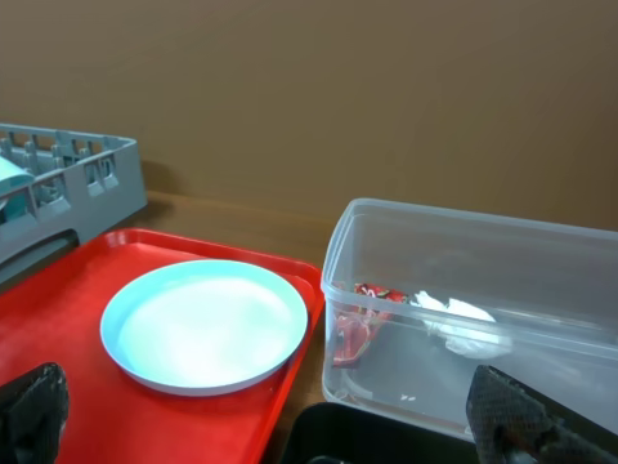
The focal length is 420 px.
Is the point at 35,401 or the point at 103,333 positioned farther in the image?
the point at 103,333

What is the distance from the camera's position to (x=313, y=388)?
33.3 centimetres

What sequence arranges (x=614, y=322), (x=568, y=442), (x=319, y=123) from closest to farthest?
(x=568, y=442), (x=614, y=322), (x=319, y=123)

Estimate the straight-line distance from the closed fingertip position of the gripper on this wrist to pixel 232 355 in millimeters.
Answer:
273

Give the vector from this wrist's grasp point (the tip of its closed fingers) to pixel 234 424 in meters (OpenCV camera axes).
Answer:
(-0.043, 0.103, 0.199)

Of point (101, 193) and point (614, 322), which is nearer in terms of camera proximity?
point (614, 322)

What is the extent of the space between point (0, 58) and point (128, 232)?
443 mm

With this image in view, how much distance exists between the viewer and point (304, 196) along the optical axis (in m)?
0.639

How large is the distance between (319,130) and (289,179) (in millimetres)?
88

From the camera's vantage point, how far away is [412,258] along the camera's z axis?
1.427ft

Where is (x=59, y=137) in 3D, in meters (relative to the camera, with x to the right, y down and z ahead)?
(-0.403, -0.153, 0.636)

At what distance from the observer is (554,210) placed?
566 millimetres

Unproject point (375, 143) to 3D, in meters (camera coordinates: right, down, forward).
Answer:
(0.089, -0.121, 0.583)

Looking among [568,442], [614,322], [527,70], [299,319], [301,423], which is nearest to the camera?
[568,442]

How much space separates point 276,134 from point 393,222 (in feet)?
0.866

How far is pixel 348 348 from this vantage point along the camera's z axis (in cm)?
30.8

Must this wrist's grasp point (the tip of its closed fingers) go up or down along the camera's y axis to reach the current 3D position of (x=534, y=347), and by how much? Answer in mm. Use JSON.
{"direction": "down", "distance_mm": 34}

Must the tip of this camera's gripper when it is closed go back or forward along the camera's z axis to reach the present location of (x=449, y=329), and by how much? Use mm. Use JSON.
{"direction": "forward", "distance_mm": 173}

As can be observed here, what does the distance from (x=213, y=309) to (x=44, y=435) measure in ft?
1.085

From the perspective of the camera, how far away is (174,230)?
56.8 cm

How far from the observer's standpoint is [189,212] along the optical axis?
62.6 centimetres

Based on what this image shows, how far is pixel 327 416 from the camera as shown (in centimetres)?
26.7

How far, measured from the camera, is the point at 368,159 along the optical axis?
59.4 centimetres

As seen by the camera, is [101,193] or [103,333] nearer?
[103,333]

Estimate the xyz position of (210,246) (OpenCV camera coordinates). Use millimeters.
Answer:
(-121, 18, 500)

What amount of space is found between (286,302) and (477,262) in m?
0.191

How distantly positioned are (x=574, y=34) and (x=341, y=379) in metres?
0.454
